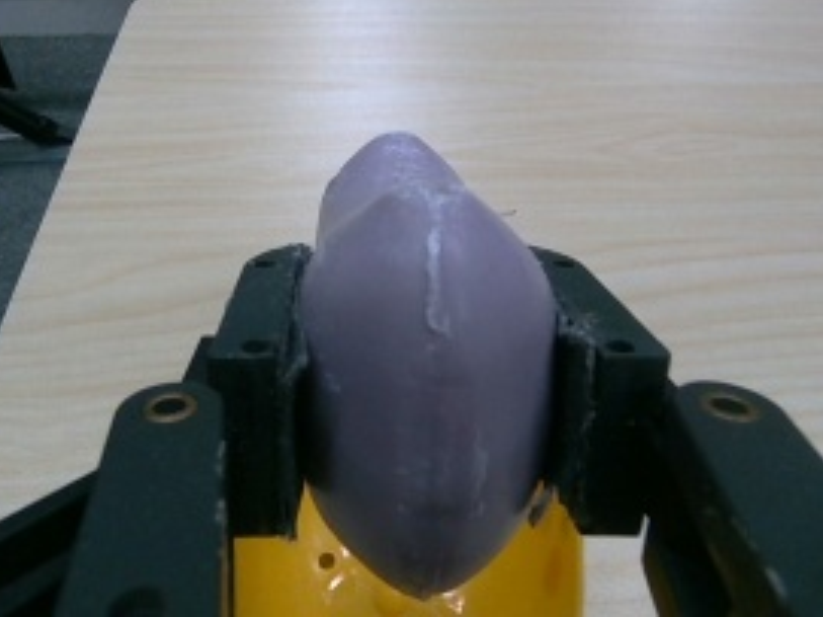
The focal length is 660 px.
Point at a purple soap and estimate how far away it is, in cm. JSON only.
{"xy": [429, 308], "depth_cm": 7.3}
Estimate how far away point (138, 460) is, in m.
0.062
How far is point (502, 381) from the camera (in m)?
0.076
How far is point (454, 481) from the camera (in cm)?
7.3
